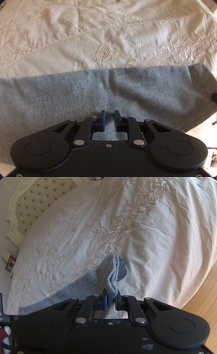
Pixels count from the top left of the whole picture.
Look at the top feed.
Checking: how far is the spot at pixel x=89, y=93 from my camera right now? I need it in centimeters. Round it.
17 centimeters
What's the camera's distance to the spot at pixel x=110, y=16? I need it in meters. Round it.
0.24 meters
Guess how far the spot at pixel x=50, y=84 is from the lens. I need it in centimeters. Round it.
17 centimeters
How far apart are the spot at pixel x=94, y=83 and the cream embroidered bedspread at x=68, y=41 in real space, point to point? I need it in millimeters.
129 millimeters
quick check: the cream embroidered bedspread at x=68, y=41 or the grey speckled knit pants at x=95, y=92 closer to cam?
The grey speckled knit pants
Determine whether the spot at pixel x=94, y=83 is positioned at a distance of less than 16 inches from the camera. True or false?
True
